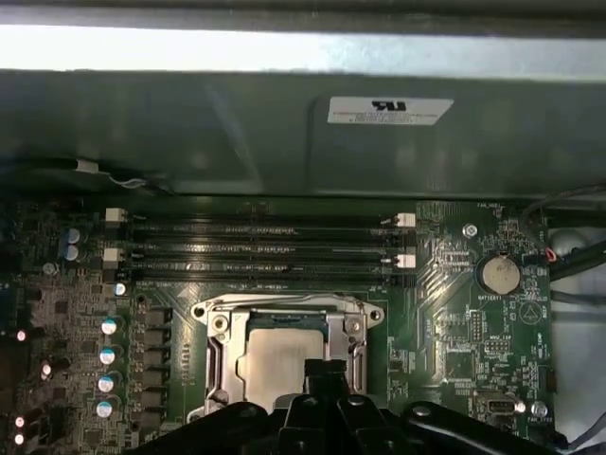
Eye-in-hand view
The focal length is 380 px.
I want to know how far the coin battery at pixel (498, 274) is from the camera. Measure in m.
Estimated at 0.197 m.
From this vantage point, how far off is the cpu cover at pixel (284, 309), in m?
About 0.198 m.
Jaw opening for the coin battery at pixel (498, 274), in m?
I'd estimate 0.021 m.
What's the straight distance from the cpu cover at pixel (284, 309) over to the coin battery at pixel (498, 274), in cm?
I get 11.4 cm.
